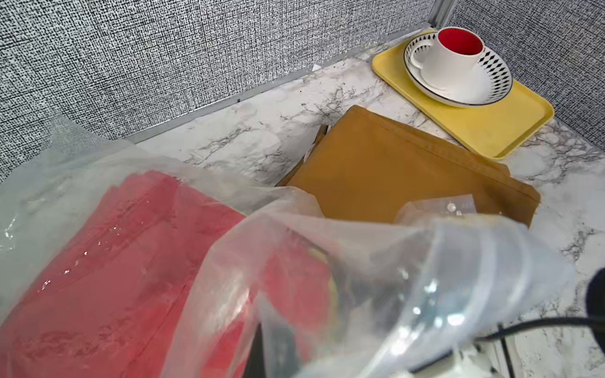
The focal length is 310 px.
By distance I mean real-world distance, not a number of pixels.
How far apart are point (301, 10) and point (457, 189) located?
1.309 ft

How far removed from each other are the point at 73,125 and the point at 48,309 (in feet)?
0.980

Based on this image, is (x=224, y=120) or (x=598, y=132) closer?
(x=224, y=120)

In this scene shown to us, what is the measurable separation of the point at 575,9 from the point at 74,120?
0.902 m

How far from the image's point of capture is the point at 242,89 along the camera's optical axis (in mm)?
597

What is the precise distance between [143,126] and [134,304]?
1.118 feet

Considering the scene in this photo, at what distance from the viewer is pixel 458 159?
1.496ft

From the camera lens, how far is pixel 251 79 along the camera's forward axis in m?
0.596

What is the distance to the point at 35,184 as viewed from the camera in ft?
1.395

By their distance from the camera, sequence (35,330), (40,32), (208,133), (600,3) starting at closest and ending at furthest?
1. (35,330)
2. (40,32)
3. (208,133)
4. (600,3)

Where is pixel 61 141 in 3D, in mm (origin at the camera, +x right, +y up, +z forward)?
(-396, 72, 449)

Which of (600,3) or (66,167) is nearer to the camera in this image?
(66,167)

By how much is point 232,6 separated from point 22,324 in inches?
18.78

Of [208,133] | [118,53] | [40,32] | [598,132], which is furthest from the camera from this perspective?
[598,132]

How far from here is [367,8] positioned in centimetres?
65.2

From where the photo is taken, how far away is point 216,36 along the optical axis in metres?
0.494

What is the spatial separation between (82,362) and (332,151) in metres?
0.352

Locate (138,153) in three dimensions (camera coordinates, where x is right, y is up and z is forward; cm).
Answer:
(-26.8, 5.5, 46.5)

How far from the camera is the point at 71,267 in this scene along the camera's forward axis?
292 millimetres

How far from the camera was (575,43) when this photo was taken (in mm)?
618

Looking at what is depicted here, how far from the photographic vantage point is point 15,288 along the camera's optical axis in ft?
1.180

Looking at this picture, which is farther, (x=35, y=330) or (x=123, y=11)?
(x=123, y=11)

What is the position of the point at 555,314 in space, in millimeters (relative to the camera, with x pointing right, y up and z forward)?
(323, -149, 451)
